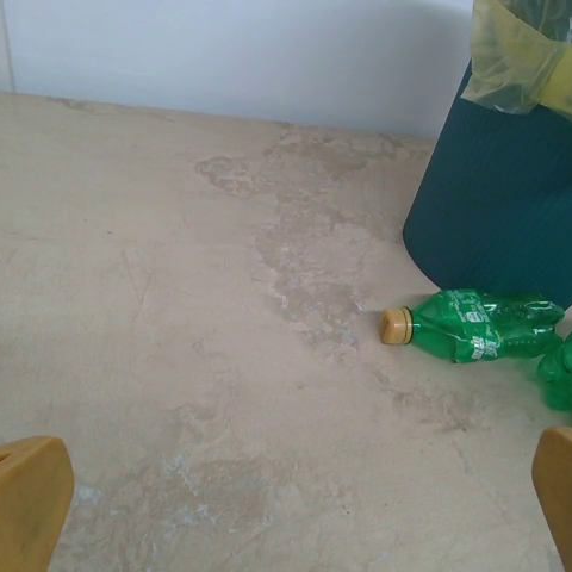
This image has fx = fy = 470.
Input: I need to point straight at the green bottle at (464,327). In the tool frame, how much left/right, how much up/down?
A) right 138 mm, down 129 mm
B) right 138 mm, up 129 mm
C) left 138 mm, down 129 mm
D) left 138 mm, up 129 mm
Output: A)
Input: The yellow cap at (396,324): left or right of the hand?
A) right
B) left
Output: A)
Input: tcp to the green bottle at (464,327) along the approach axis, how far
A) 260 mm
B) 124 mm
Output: A)
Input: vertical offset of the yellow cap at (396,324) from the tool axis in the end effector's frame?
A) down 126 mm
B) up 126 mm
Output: A)
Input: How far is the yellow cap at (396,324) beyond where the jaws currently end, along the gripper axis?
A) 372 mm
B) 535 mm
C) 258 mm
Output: C)
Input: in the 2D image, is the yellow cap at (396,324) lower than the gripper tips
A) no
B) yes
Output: A)
